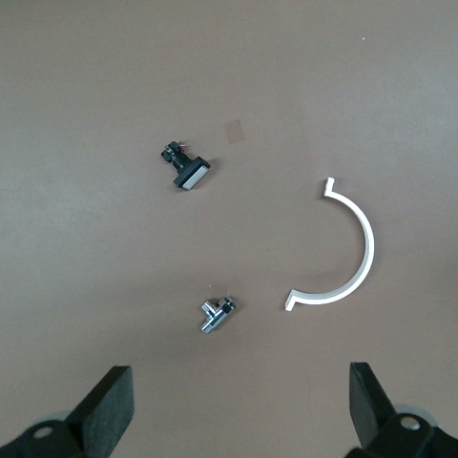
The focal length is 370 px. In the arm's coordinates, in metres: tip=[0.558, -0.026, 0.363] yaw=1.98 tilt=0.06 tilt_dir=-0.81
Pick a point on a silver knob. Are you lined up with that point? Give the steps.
Silver knob: at (218, 313)
Going straight down, the gripper lands at: (274, 248)
Offset right in the image ≈ -0.081 m
Offset up in the image ≈ -0.090 m
Image right, in the arm's axes = (cos(yaw), sin(yaw)) = (cos(1.98), sin(1.98)) = (-0.398, 0.917)
Image up, in the arm's axes = (-sin(yaw), cos(yaw)) = (-0.917, -0.398)
Move = offset right * image right + offset up * image up = -0.081 * (-0.398, 0.917) + (-0.090) * (-0.917, -0.398) = (0.115, -0.038) m
Goal = tip + move = (0.558, -0.026) + (0.115, -0.038) = (0.673, -0.064) m
Distance to move = sqrt(0.115^2 + (-0.038)^2) = 0.121 m
Lined up (within 0.02 m)? 0.121 >= 0.02, so no
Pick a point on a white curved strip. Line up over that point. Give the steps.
White curved strip: at (369, 247)
Going straight down, the gripper lands at: (274, 248)
Offset right in the image ≈ 0.132 m
Offset up in the image ≈ 0.003 m
Image right, in the arm's axes = (cos(yaw), sin(yaw)) = (cos(1.98), sin(1.98)) = (-0.398, 0.917)
Image up, in the arm's axes = (-sin(yaw), cos(yaw)) = (-0.917, -0.398)
Move = offset right * image right + offset up * image up = 0.132 * (-0.398, 0.917) + 0.003 * (-0.917, -0.398) = (-0.055, 0.120) m
Goal = tip + move = (0.558, -0.026) + (-0.055, 0.120) = (0.503, 0.094) m
Distance to move = sqrt((-0.055)^2 + 0.120^2) = 0.132 m
Already lined up (within 0.02 m)? 0.132 >= 0.02, so no
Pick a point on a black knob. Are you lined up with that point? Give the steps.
Black knob: at (185, 168)
Going straight down, the gripper lands at: (274, 248)
Offset right in the image ≈ -0.117 m
Offset up in the image ≈ 0.114 m
Image right, in the arm's axes = (cos(yaw), sin(yaw)) = (cos(1.98), sin(1.98)) = (-0.398, 0.917)
Image up, in the arm's axes = (-sin(yaw), cos(yaw)) = (-0.917, -0.398)
Move = offset right * image right + offset up * image up = -0.117 * (-0.398, 0.917) + 0.114 * (-0.917, -0.398) = (-0.058, -0.153) m
Goal = tip + move = (0.558, -0.026) + (-0.058, -0.153) = (0.500, -0.179) m
Distance to move = sqrt((-0.058)^2 + (-0.153)^2) = 0.164 m
Lined up (within 0.02 m)? 0.164 >= 0.02, so no
